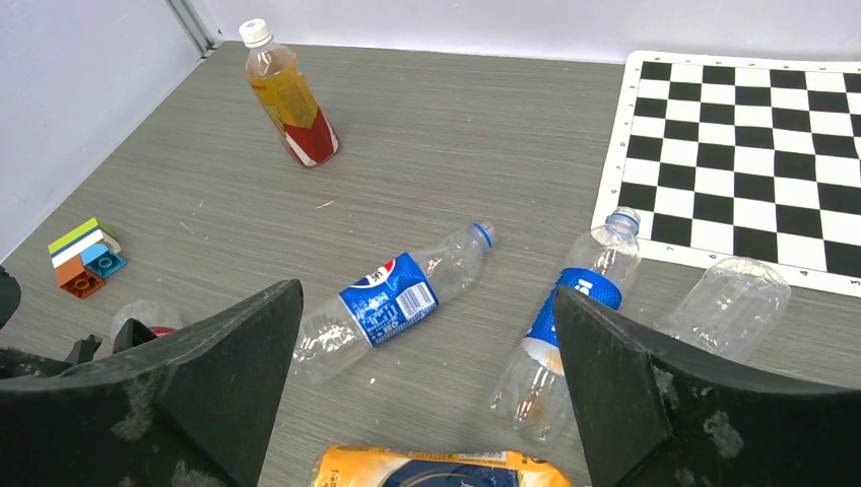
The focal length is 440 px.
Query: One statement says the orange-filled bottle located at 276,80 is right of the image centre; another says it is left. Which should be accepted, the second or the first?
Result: the second
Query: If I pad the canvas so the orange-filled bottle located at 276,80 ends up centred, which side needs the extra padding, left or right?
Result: left
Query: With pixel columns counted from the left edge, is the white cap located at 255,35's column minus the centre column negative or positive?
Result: negative
